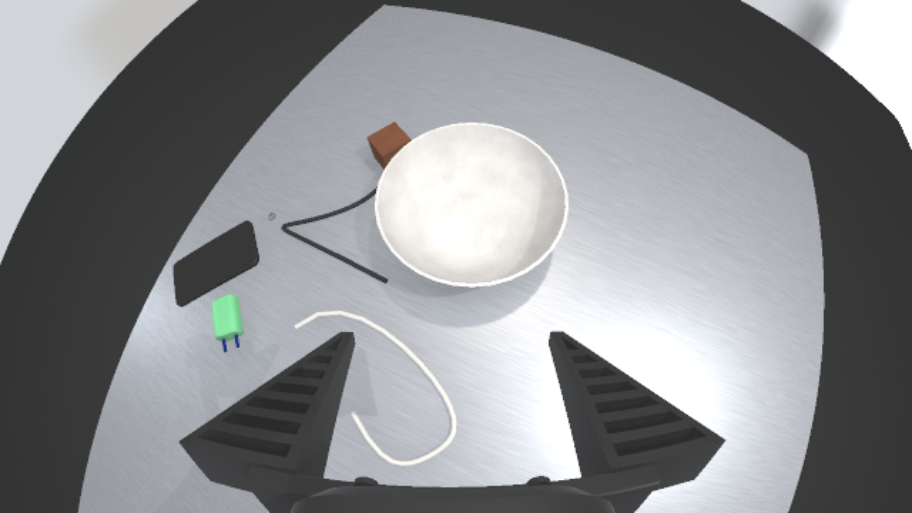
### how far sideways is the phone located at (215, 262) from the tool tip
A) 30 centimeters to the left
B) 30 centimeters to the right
A

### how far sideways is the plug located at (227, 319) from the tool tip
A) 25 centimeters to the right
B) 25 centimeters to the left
B

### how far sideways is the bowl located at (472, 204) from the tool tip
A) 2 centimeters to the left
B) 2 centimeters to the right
B

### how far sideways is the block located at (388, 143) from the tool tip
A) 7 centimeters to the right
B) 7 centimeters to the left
B

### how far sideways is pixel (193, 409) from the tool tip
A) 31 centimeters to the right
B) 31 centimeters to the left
B

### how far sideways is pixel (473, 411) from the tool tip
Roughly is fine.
2 centimeters to the right

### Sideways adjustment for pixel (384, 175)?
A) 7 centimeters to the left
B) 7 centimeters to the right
A

